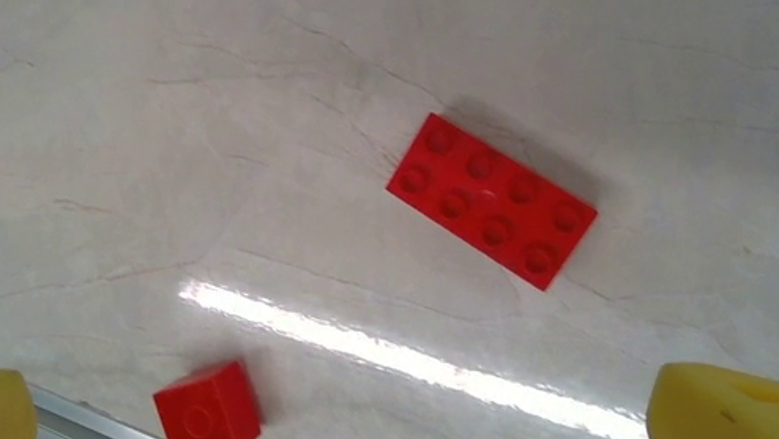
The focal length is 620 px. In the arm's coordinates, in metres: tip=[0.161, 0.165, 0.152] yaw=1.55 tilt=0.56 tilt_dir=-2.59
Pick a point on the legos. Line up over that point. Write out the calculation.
Legos: at (491, 199)
Spot straight below the gripper: (462, 261)
Error right in the picture ≈ 0.012 m
Error up in the picture ≈ 0.024 m
Picture right, in the arm's axes = (cos(yaw), sin(yaw)) = (cos(1.55), sin(1.55)) = (0.021, 1.000)
Picture up, in the arm's axes = (-sin(yaw), cos(yaw)) = (-1.000, 0.021)
Move = error right × picture right + error up × picture up = 0.012 × (0.021, 1.000) + 0.024 × (-1.000, 0.021) = (-0.024, 0.013) m
Target = tip + move = (0.161, 0.165) + (-0.024, 0.013) = (0.137, 0.178) m
Length of the move = √((-0.024)² + 0.013²) = 0.027 m
Lined up before the move (within 0.02 m)? 0.027 ≥ 0.02, so no
